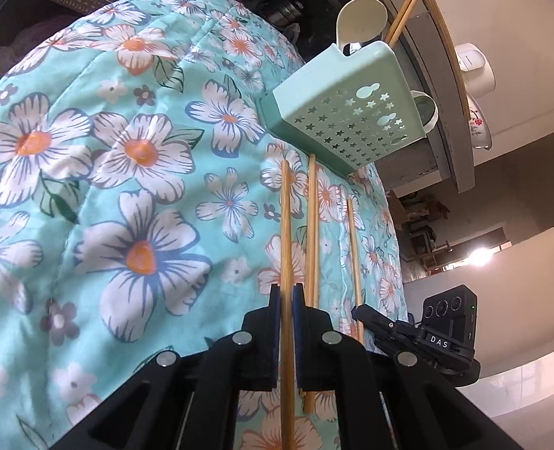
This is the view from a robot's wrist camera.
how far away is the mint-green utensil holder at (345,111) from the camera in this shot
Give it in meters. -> 0.220 m.
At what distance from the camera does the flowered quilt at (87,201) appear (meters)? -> 0.083 m.
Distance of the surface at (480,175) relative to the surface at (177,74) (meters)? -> 5.423 m.
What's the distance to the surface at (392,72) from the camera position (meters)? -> 0.170 m.
